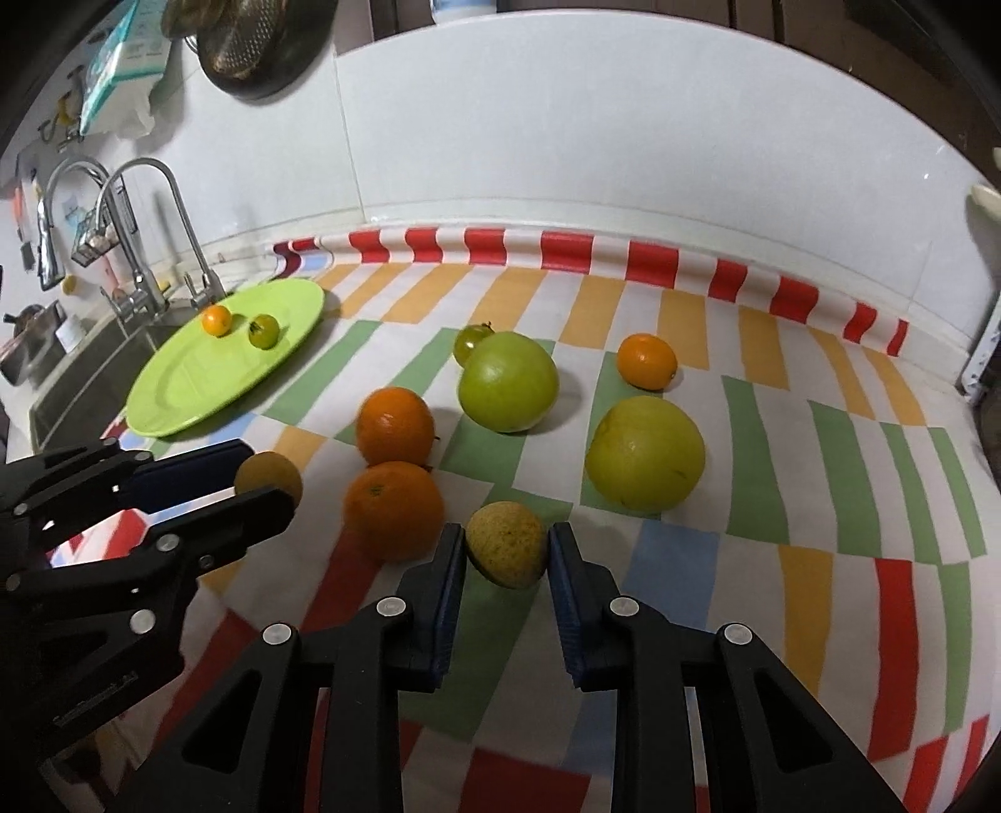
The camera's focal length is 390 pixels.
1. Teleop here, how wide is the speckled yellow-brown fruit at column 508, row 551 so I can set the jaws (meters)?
Looks like 0.024 meters.
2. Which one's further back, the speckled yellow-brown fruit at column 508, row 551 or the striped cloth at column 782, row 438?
The striped cloth is further.
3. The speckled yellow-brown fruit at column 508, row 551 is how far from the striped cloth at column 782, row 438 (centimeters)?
Around 18.0 centimeters, point to point.
